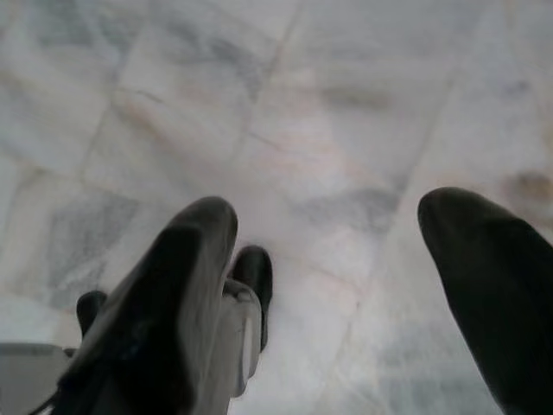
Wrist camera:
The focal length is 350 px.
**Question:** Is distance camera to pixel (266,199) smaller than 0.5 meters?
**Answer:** no

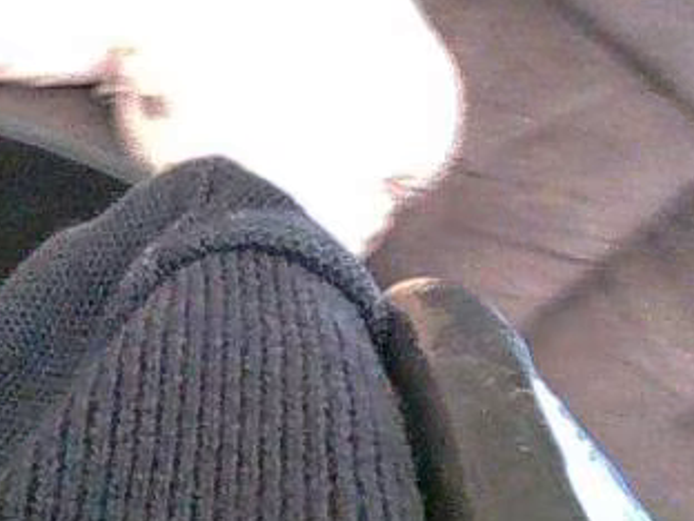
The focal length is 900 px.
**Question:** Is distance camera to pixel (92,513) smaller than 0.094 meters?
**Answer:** yes

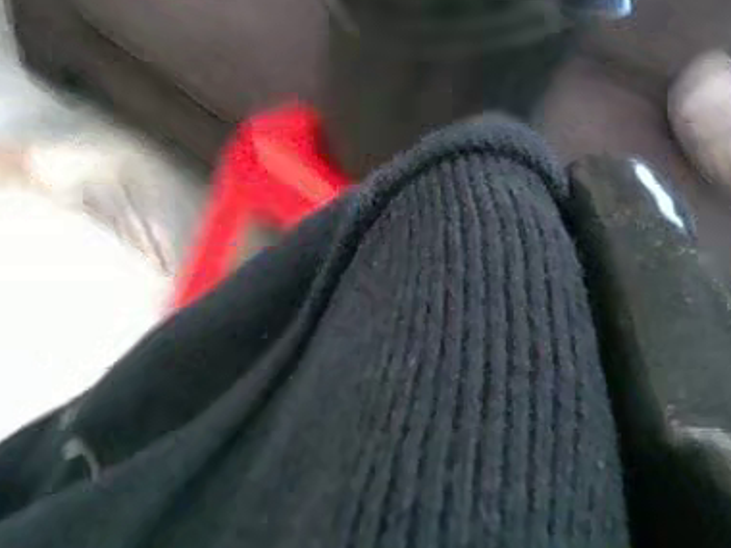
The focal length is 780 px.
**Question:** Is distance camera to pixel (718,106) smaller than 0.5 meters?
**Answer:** no

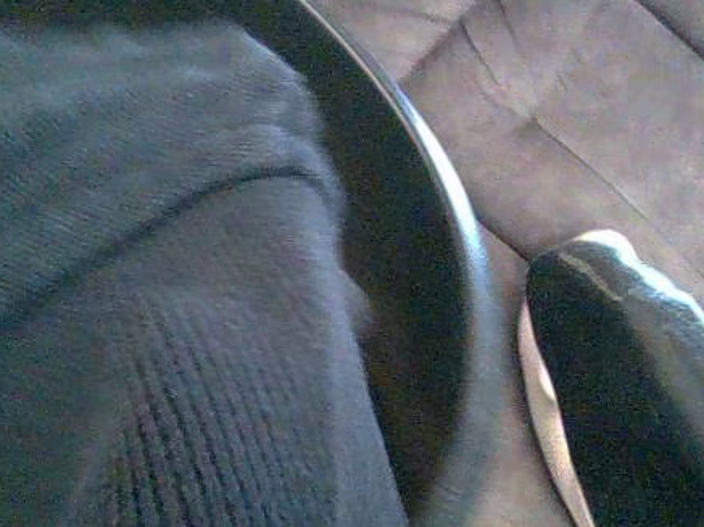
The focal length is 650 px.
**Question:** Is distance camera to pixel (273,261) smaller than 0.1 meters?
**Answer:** yes

